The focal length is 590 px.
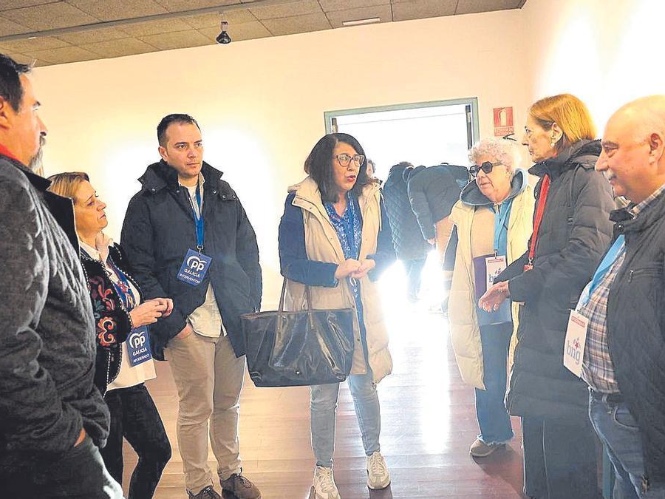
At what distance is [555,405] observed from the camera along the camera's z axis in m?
2.02

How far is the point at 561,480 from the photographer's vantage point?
2083 millimetres

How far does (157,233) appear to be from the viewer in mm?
2378

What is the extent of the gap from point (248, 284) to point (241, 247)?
0.18 m

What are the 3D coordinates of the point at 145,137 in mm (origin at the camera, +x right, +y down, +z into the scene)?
(-2224, -1329, 7001)

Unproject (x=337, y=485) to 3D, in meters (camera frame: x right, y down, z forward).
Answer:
(0.02, 1.10, 2.74)

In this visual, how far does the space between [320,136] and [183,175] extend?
14.6ft

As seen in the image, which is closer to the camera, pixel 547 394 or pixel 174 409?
pixel 547 394

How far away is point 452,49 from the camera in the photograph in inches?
250

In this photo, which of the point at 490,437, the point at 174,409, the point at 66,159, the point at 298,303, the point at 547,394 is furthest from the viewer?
the point at 66,159

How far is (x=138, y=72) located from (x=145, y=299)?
535 centimetres

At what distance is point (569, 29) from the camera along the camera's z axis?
454 centimetres

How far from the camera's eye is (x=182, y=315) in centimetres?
235

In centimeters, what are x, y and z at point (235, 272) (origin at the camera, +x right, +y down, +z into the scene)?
(-41, 10, 249)

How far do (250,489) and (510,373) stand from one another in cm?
127

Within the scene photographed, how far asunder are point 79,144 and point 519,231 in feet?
20.1

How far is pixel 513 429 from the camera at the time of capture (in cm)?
332

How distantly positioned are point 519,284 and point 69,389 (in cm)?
154

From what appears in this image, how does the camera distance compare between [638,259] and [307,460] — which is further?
[307,460]

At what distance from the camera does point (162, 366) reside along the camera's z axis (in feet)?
17.1

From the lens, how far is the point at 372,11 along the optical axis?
5.88 meters

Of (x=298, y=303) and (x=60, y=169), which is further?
(x=60, y=169)

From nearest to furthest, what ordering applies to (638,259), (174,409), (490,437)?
1. (638,259)
2. (490,437)
3. (174,409)
